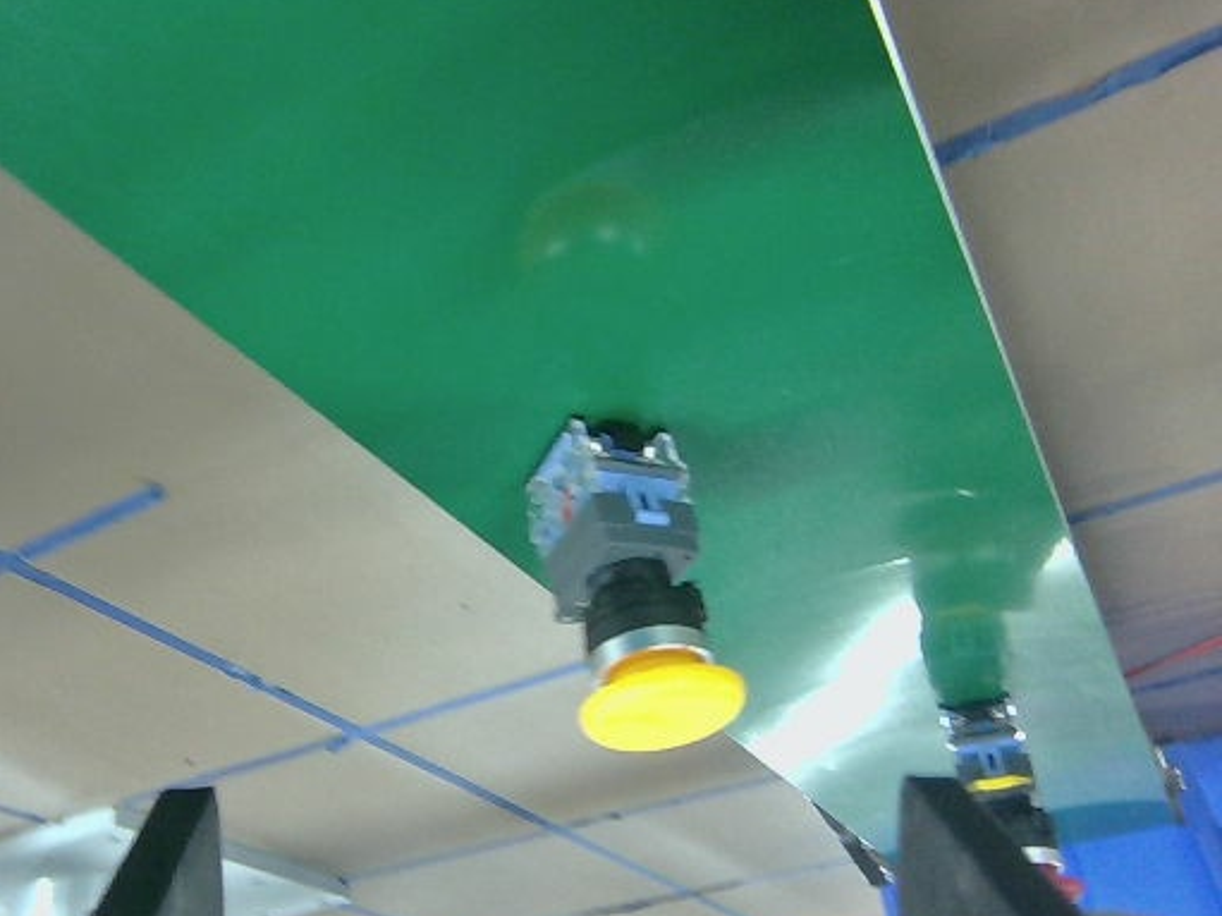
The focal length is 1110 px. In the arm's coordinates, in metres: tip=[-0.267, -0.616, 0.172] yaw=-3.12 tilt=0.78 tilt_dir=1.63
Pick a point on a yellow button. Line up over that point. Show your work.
Yellow button: at (666, 699)
Where the gripper would land: (495, 252)
Offset right in the picture ≈ 0.036 m
Offset up in the picture ≈ -0.086 m
Picture right, in the arm's axes = (cos(yaw), sin(yaw)) = (cos(-3.12), sin(-3.12)) = (-1.000, -0.022)
Picture up, in the arm's axes = (-sin(yaw), cos(yaw)) = (0.022, -1.000)
Move = offset right × picture right + offset up × picture up = 0.036 × (-1.000, -0.022) + (-0.086) × (0.022, -1.000) = (-0.038, 0.085) m
Goal = tip + move = (-0.267, -0.616) + (-0.038, 0.085) = (-0.305, -0.531) m
Length of the move = √((-0.038)² + 0.085²) = 0.093 m
Already lined up (within 0.02 m)? 0.093 ≥ 0.02, so no
